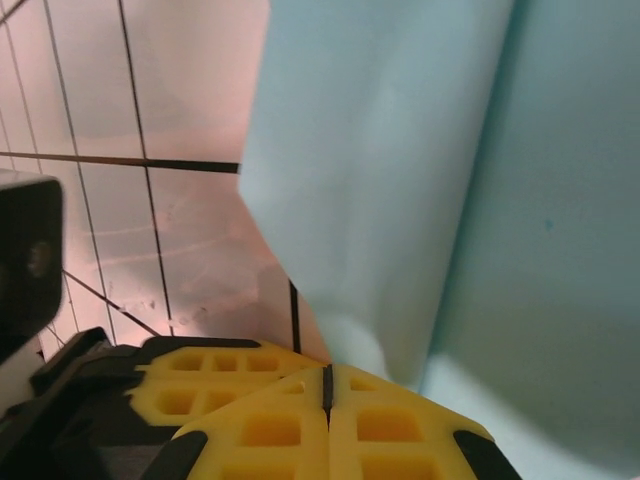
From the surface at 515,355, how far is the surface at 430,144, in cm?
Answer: approx 5.0 cm
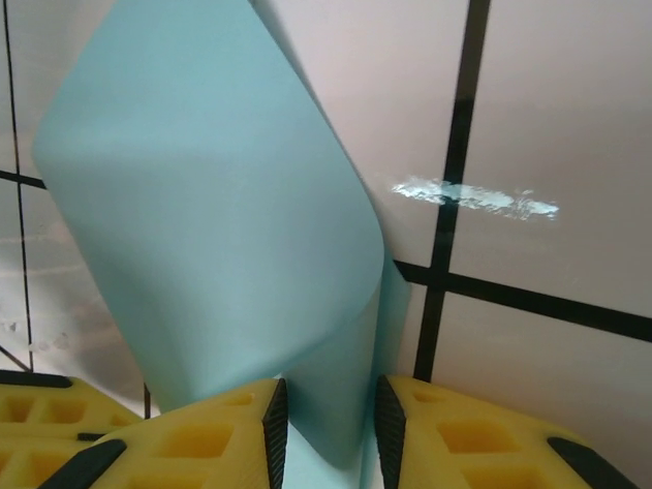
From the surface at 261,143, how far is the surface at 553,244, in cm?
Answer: approx 6.7 cm
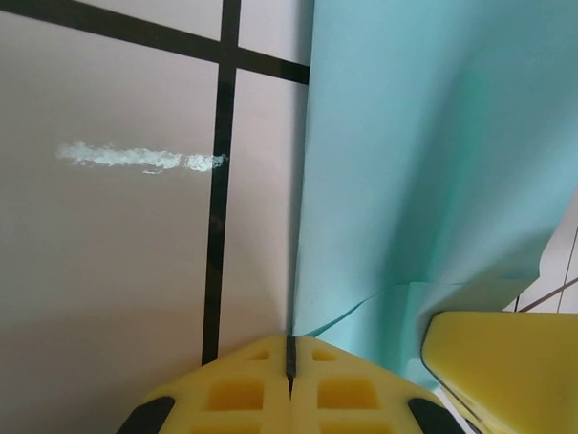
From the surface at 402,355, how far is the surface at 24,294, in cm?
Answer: approx 11.2 cm
